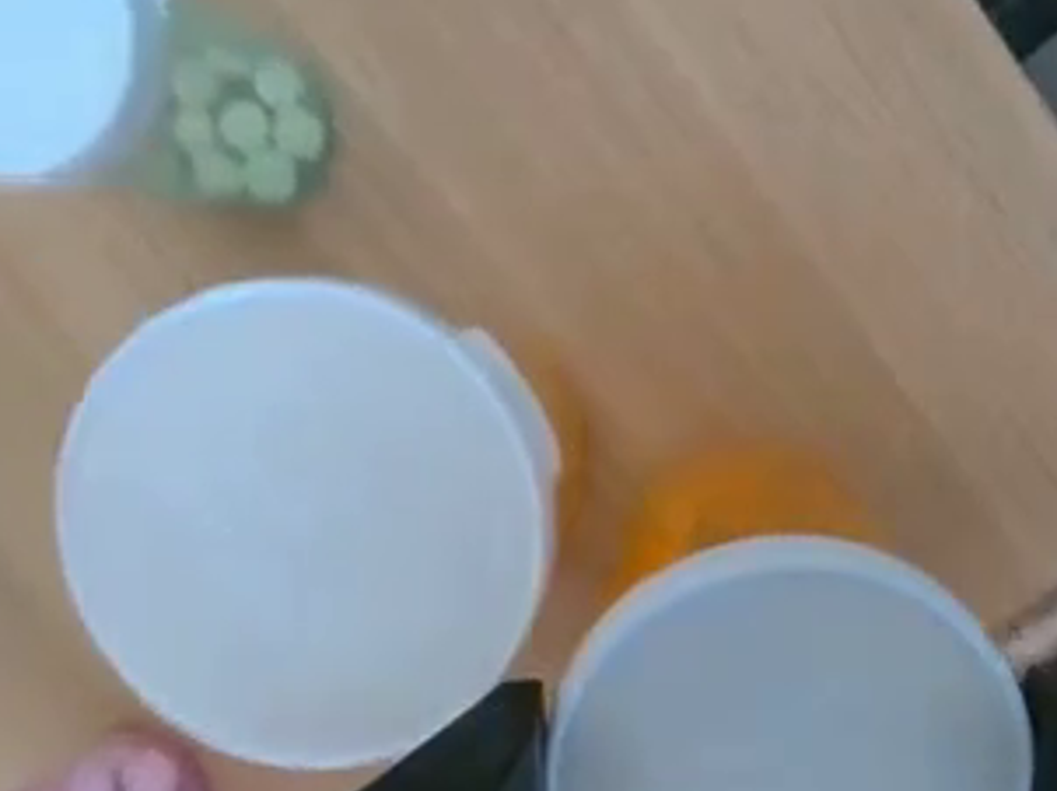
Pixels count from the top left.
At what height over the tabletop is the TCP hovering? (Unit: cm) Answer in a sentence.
The drop is 20.6 cm.
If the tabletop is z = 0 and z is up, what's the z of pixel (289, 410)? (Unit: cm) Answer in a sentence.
Its height is 21.4 cm.
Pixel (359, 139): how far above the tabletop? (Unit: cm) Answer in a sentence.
It's 0.0 cm up.
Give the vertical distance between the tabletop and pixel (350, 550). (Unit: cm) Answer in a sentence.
Its height is 21.5 cm.
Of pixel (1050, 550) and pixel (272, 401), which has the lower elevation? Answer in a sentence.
It's pixel (1050, 550).
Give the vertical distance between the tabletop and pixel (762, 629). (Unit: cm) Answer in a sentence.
It's 21.6 cm up.
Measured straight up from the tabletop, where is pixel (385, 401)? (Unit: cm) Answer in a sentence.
Its height is 21.4 cm.
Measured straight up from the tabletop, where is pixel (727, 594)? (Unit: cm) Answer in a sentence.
Its height is 21.6 cm.
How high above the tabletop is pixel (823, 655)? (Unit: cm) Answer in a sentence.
It's 21.6 cm up.
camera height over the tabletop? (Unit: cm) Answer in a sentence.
The camera is at 30.9 cm.
